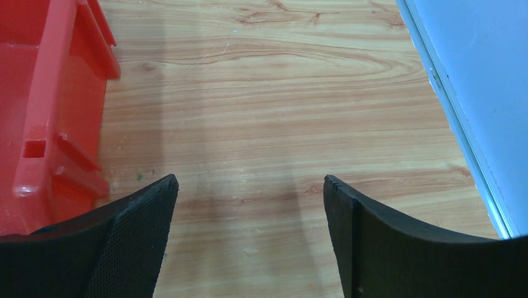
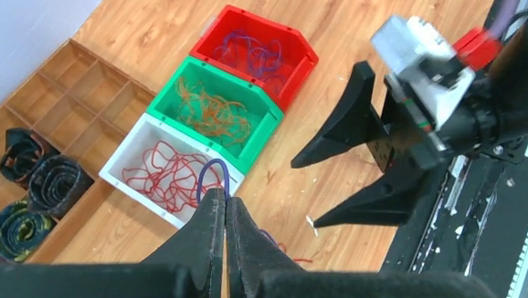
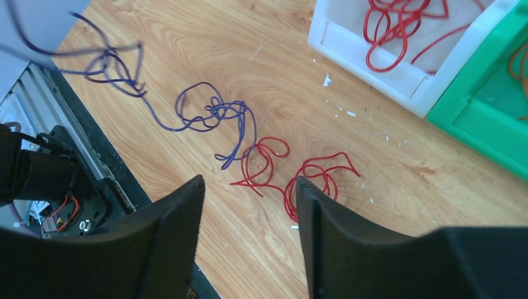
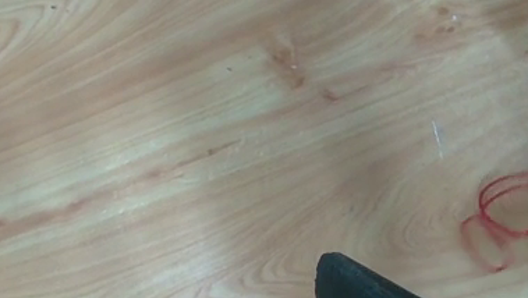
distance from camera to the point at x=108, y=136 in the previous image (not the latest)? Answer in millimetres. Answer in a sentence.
The point at x=108, y=136 in the previous image (not the latest) appears at a camera distance of 379 mm.
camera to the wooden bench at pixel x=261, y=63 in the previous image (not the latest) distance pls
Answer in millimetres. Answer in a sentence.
The camera is separated from the wooden bench at pixel x=261, y=63 in the previous image (not the latest) by 299 mm.
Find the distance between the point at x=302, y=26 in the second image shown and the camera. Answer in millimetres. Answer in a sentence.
Judging by eye, the point at x=302, y=26 in the second image shown is 747 mm from the camera.
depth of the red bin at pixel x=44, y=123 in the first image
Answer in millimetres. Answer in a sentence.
The red bin at pixel x=44, y=123 in the first image appears at a camera distance of 103 mm.
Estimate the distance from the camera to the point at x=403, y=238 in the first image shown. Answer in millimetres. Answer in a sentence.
Measured from the camera, the point at x=403, y=238 in the first image shown is 67 mm away.
